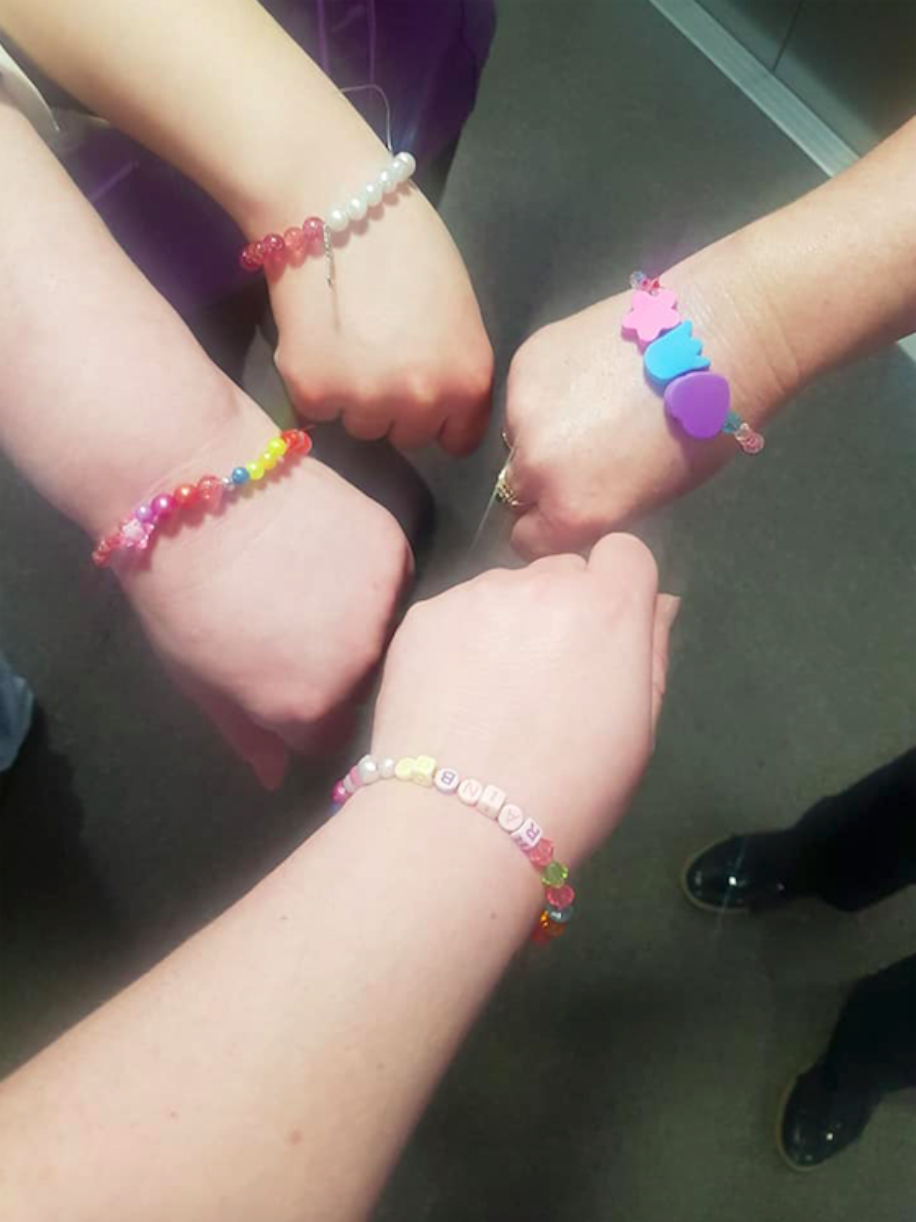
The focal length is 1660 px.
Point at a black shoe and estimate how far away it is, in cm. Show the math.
Pixel: (743, 874)
Edge pixels: (681, 884), (797, 866)
Apparent span = sqrt((797 - 681)^2 + (884 - 866)^2) = 117 px
Actual span ≈ 12.0 cm
Distance from the camera = focal length * actual span / apparent span = 1660 * 12.0 / 117 = 170.3 cm
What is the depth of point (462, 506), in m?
1.787
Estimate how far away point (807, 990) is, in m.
1.688
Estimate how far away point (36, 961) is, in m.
1.604
